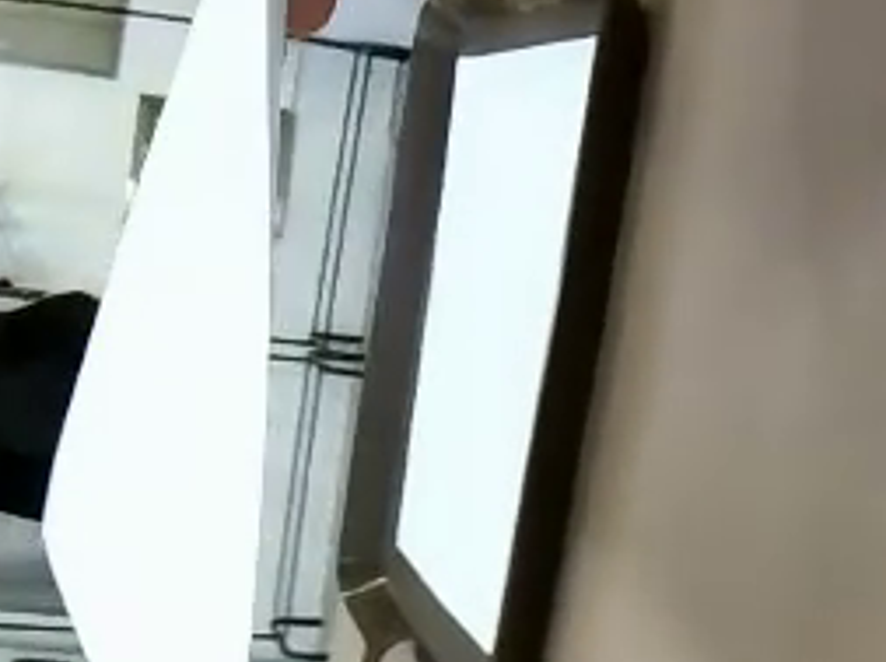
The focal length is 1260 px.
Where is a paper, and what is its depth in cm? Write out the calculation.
Location: (516, 99)
Endpoints: (447, 608), (527, 50)
Span in pixels = √((527 − 447)² + (608 − 50)²) = 564 px
Actual span ≈ 29.8 cm
Distance from the camera = focal length × actual span / span in pixels = 1260 × 29.8 / 564 = 66.6 cm
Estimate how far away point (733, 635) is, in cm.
40.9
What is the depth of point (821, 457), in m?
0.368
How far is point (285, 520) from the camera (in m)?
4.666
